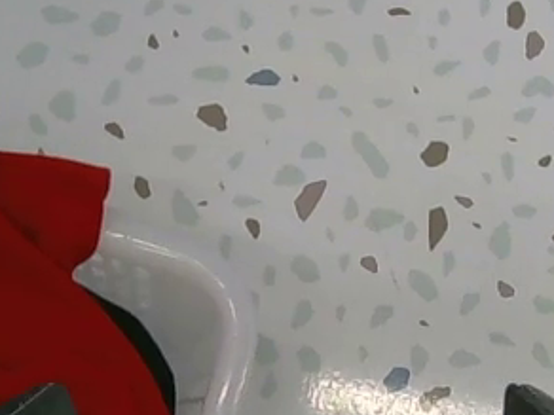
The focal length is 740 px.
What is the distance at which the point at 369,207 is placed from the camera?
16.60 inches

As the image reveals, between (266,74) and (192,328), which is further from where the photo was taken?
(266,74)

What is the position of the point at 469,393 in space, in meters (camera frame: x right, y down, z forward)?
(0.104, 0.101, 0.388)

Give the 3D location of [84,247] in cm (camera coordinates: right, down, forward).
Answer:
(-7.6, 1.6, 29.7)

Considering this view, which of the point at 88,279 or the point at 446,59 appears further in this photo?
the point at 446,59

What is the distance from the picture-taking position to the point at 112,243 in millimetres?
303

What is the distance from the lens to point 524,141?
441 millimetres

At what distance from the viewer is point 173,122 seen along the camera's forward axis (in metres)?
0.434

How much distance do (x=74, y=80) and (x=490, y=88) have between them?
24.6 centimetres

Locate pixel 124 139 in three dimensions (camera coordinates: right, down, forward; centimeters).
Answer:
(-8.6, -3.8, 42.9)

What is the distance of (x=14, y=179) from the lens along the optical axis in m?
0.291

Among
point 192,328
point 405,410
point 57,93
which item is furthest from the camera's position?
point 57,93

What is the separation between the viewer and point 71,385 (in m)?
0.281

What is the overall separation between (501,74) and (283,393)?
236mm

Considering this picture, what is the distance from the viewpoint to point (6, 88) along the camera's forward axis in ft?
1.433

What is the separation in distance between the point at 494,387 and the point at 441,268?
7.2 centimetres

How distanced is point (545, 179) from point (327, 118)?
13.4 cm

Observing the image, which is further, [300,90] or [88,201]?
[300,90]

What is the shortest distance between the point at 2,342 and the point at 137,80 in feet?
0.658

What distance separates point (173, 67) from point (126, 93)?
0.105 ft

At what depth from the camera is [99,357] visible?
29.0 centimetres

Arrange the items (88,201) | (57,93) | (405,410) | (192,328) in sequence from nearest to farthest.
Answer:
(88,201) < (192,328) < (405,410) < (57,93)

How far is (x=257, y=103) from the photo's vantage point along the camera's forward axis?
441 millimetres
